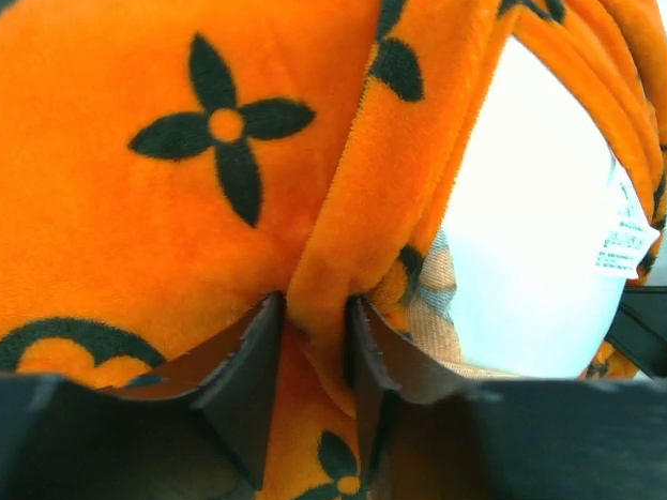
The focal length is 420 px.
I want to know how far the pillowcase at pixel (152, 206) is from the camera. No need to be exact. Spell it out. Answer: Fourteen centimetres.
the depth at the surface at (344, 289)? No need to be exact. Spell it out. Answer: Fourteen centimetres.
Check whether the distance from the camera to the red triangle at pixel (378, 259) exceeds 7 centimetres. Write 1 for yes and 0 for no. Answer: Can't see any red triangle.
Next, the distance between the surface at (145, 267) and the surface at (294, 423). No need to be exact. Spell it out. Answer: Eight centimetres.
What's the camera depth reading for the pillow at pixel (536, 206)? No need to be exact. Spell it out. Answer: Seventeen centimetres.
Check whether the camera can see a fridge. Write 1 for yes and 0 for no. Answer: 0
